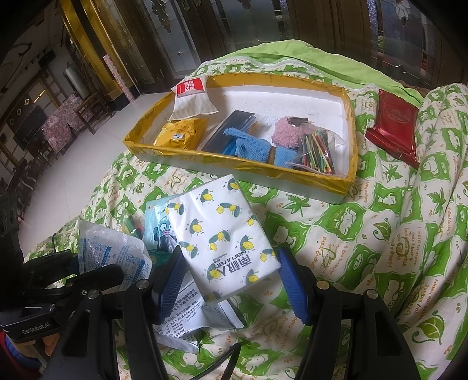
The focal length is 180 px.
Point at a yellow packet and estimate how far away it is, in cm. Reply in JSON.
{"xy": [177, 134], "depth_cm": 21.5}
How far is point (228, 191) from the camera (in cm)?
12.0
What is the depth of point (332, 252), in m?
0.13
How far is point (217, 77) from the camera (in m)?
0.27
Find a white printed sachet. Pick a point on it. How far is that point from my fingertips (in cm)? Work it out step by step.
Where the fingertips would meet: at (232, 251), depth ≈ 12.9 cm
White printed sachet: at (228, 252), depth ≈ 10.5 cm
Forward = object depth - fingertip depth = 10.5 - 12.9 = -2.4 cm
Right of the fingertips ≈ -0.3 cm
Down from the fingertips ≈ -0.6 cm
Distance = √(forward² + right² + down²) = √((-2.4)² + (-0.3)² + (-0.6)²) = 2.5 cm
